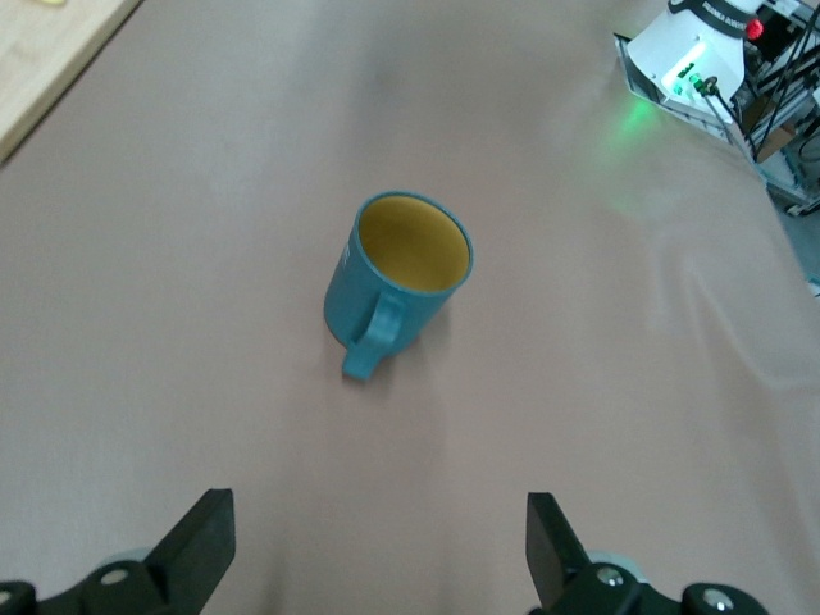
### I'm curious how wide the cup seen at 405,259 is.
Probably around 70 millimetres.

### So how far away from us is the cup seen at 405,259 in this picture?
It's about 367 millimetres away.

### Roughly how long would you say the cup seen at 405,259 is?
around 118 millimetres

